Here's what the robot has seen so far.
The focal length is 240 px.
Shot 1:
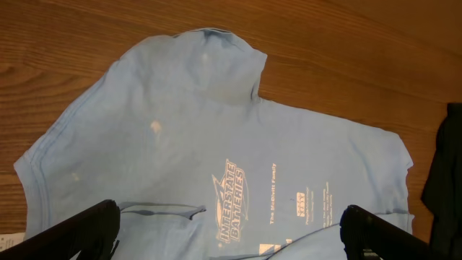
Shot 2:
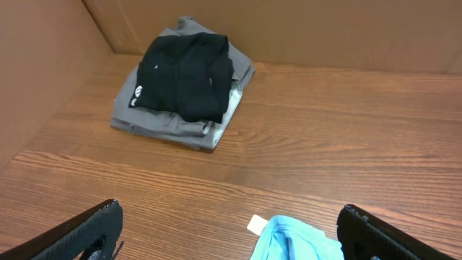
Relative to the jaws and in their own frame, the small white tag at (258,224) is 4.3 centimetres to the right, 22.8 centimetres down and 20.1 centimetres forward.
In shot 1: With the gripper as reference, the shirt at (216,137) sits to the left.
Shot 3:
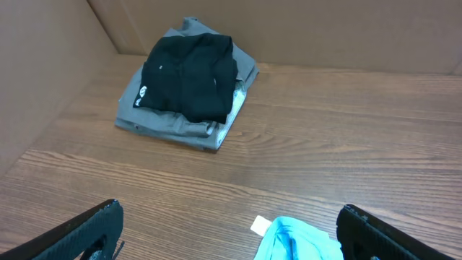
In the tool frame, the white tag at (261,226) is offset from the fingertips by 4.8 centimetres to the right, 22.9 centimetres down and 19.9 centimetres forward.
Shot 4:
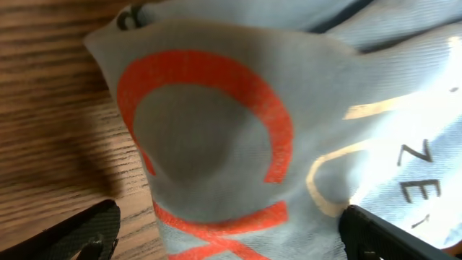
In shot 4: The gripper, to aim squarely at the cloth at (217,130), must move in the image up.
